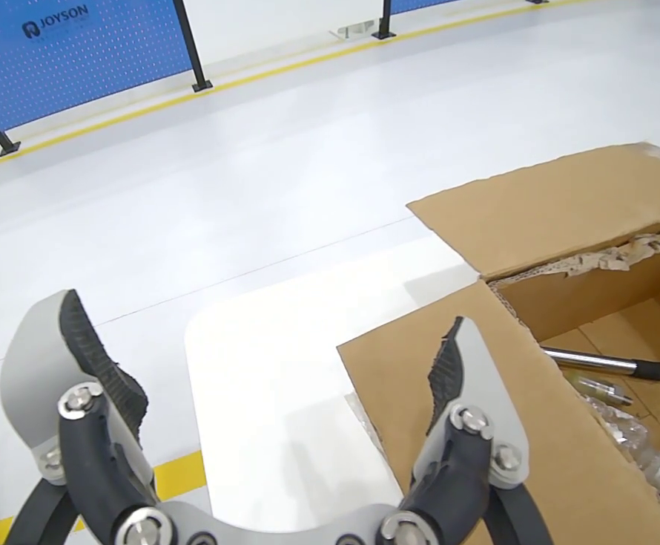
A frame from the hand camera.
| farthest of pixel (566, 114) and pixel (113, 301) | pixel (566, 114) |
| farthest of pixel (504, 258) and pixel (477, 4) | pixel (477, 4) |
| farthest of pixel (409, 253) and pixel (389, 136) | pixel (389, 136) |
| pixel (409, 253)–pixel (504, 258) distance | 0.24m |
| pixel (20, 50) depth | 1.90m |
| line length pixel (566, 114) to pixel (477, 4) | 1.61m |
